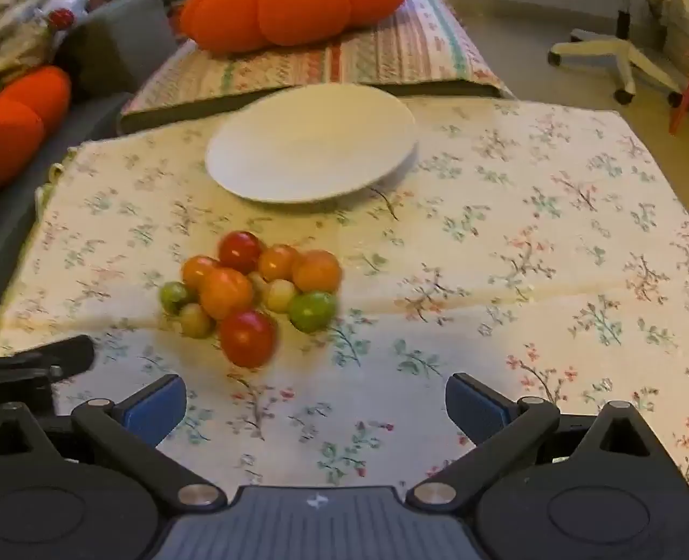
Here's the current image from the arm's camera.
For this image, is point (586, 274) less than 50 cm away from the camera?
Yes
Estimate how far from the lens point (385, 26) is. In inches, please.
19.5 in
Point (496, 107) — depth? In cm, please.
44.0 cm
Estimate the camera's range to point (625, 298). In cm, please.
27.0 cm
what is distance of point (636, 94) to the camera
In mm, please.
1015 mm
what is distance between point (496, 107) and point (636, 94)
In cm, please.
111.2 cm
